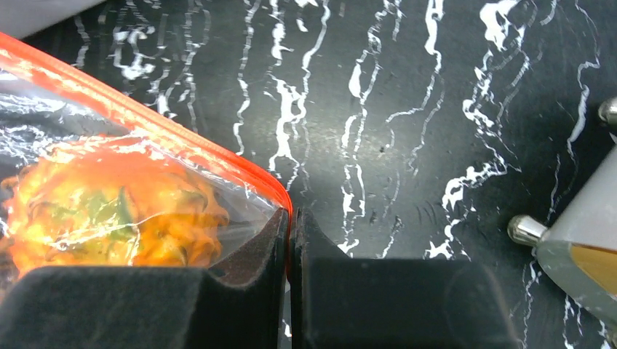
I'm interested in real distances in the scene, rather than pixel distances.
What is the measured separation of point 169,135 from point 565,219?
240 millimetres

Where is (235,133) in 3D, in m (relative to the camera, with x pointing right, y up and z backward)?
(-0.061, 0.037, -0.260)

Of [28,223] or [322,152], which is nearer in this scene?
[28,223]

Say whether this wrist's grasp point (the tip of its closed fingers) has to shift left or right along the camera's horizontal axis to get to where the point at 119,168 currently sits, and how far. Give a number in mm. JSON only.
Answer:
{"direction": "left", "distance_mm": 76}

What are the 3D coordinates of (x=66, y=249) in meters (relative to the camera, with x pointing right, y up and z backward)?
(-0.100, -0.030, -0.129)

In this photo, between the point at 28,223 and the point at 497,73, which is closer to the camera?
the point at 28,223

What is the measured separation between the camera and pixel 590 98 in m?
0.27

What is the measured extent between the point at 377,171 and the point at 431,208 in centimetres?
5.7

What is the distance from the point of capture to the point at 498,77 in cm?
26.7

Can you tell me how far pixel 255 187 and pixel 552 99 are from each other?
0.27 m

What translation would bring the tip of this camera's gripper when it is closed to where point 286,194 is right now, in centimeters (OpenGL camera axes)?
(-0.2, 0.9, -0.1)

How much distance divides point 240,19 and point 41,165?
0.18 meters

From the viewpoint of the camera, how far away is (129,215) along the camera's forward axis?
0.14 metres

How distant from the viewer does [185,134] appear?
148 millimetres

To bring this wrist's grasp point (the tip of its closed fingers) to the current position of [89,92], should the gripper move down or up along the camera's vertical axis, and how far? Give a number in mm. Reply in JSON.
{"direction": "up", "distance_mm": 54}

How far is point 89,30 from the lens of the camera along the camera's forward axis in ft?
0.83

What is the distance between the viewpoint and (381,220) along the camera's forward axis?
0.27 m

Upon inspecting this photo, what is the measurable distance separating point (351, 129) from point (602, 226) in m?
0.17

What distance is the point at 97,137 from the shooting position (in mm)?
142

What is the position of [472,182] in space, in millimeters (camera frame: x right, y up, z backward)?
(141, -4, -270)

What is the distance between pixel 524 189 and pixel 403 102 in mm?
131

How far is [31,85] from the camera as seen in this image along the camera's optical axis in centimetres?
13.4

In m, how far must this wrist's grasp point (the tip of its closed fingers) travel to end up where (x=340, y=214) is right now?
0.12

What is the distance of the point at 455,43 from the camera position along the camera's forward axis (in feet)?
0.87

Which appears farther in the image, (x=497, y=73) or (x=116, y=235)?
(x=497, y=73)
